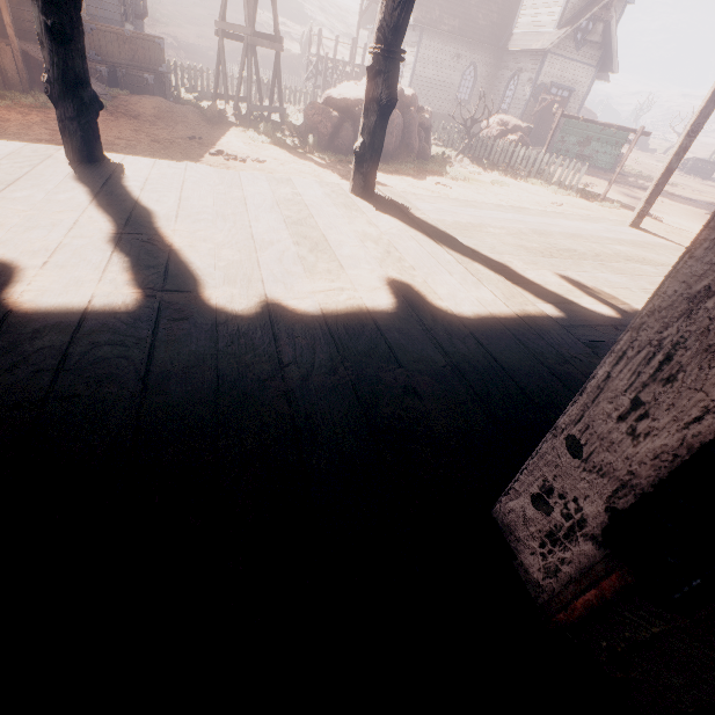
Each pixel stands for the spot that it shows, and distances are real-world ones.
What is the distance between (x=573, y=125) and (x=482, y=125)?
145 inches

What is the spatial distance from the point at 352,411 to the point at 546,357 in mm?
1195

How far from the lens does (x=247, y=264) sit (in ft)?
7.09

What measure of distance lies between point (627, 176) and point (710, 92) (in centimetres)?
2600

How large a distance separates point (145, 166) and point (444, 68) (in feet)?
88.6

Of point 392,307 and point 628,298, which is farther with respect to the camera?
point 628,298

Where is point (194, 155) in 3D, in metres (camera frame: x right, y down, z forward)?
(-3.39, -4.19, 7.63)

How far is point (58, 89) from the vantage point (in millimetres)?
2721

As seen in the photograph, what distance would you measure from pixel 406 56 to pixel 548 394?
29.3m

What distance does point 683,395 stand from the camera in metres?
0.65

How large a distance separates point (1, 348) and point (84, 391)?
379mm

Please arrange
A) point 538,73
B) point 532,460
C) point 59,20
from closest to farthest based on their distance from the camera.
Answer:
1. point 532,460
2. point 59,20
3. point 538,73

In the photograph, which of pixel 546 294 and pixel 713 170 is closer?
pixel 546 294

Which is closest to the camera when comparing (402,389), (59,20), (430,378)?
(402,389)

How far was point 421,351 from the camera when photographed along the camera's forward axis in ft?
5.77

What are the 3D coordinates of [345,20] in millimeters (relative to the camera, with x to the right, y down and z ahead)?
(-1796, -51932, 56555)

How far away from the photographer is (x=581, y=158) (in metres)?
13.7

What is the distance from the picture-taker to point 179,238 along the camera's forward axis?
223 cm

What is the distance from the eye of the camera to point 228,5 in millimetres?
38104

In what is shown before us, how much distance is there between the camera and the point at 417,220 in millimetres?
3470

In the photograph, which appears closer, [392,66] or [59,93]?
[59,93]

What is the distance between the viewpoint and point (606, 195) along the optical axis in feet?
48.3

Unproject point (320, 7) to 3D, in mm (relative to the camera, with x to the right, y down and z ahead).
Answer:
(-5513, -51973, 54505)
